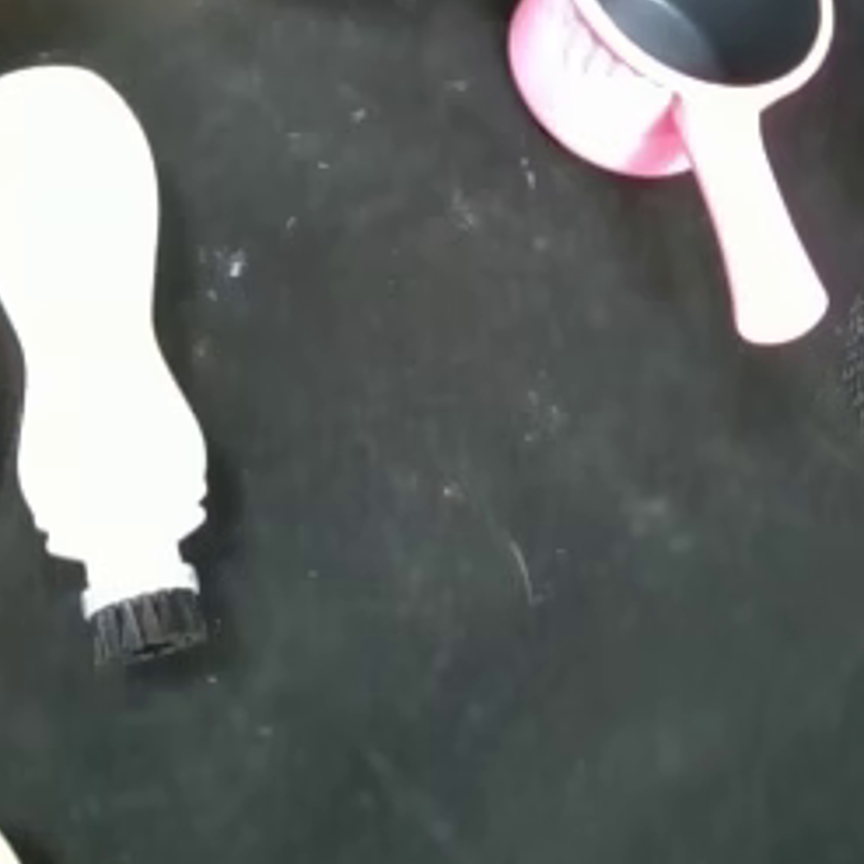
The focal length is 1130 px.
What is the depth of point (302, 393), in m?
0.307
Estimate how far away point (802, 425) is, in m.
0.343
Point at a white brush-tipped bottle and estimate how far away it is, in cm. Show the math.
Pixel: (54, 148)
Opposite edges: (34, 72), (150, 655)
Apparent span = sqrt((150 - 34)^2 + (655 - 72)^2) = 594 px
True span: about 14.6 cm
Depth = focal length * true span / apparent span = 1130 * 14.6 / 594 = 27.8 cm
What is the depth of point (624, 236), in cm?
35.2
